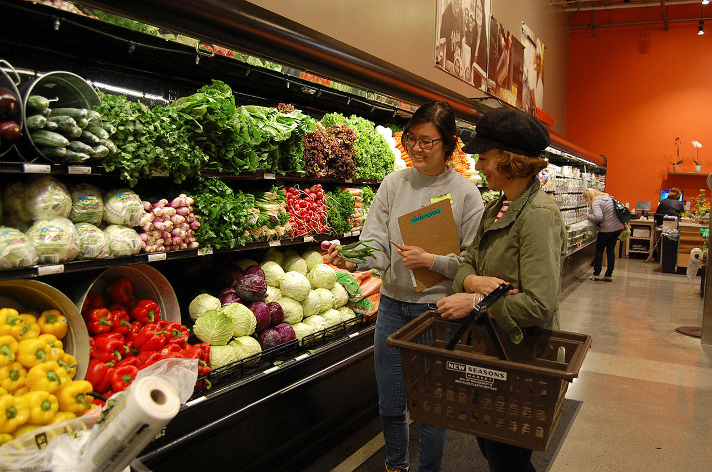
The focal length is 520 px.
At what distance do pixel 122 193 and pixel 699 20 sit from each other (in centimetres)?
1617

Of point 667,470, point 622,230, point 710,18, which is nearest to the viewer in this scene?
point 667,470

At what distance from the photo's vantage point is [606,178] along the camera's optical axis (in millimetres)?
15398

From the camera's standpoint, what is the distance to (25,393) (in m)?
1.73

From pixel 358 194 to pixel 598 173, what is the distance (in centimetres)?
1229

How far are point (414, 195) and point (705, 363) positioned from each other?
474 centimetres

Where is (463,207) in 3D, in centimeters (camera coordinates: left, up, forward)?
(-51, 14, 246)

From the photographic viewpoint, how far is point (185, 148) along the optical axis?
8.88ft

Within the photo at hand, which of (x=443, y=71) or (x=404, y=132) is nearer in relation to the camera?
(x=404, y=132)

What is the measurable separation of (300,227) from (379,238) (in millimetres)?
1293

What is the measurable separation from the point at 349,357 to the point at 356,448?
1.91 feet

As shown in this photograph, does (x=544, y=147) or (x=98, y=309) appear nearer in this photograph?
(x=544, y=147)

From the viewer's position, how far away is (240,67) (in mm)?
3225

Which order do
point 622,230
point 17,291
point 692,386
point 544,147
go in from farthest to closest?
1. point 622,230
2. point 692,386
3. point 17,291
4. point 544,147

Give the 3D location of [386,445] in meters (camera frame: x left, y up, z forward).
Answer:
(-0.16, -1.07, 2.65)

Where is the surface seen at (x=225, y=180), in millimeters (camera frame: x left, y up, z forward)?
(929, 392, 3707)

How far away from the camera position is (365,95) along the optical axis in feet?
12.7

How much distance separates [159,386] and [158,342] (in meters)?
1.71

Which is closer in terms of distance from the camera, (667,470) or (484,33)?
(667,470)

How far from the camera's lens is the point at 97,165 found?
7.91 ft

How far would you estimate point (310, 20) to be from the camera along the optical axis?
4340mm

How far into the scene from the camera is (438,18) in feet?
22.0

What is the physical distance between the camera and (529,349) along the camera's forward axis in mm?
1929
